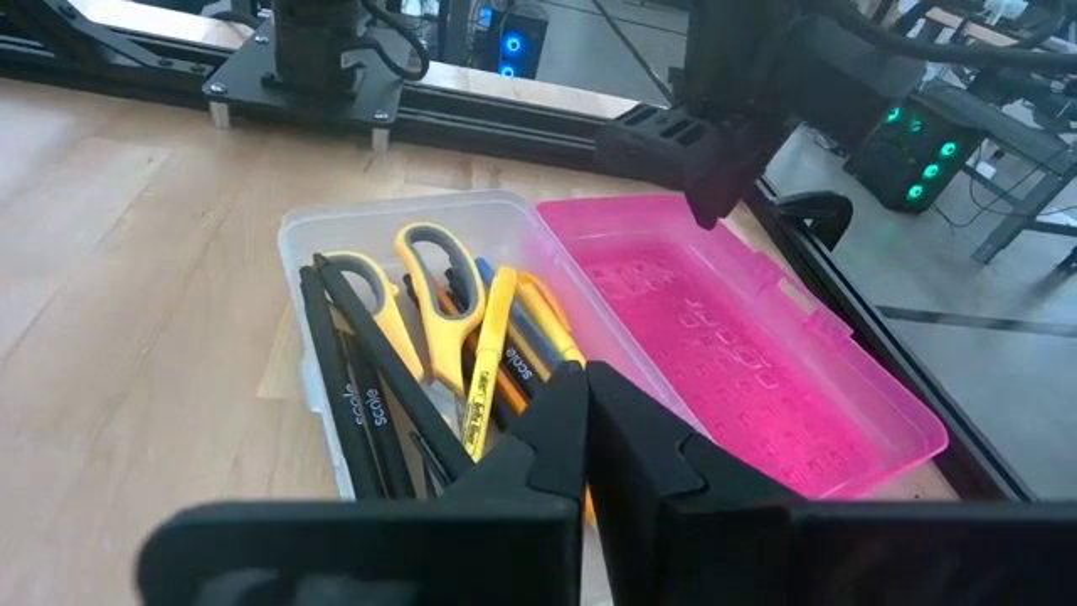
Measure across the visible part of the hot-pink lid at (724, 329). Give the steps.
Actual size ≈ 22.0 cm
Edge pixels: (592, 197), (880, 485)
Size in the image = √((880 − 592)² + (485 − 197)²) = 407 px
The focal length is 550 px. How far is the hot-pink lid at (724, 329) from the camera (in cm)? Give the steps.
Distance = focal length × actual size ÷ size in the image = 550 × 22.0 ÷ 407 = 29.7 cm
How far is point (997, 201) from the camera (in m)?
2.771
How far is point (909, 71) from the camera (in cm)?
24.4
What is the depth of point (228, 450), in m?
0.203
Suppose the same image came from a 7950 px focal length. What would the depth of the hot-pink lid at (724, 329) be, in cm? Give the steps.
Distance = focal length × actual size ÷ size in the image = 7950 × 22.0 ÷ 407 = 429.7 cm
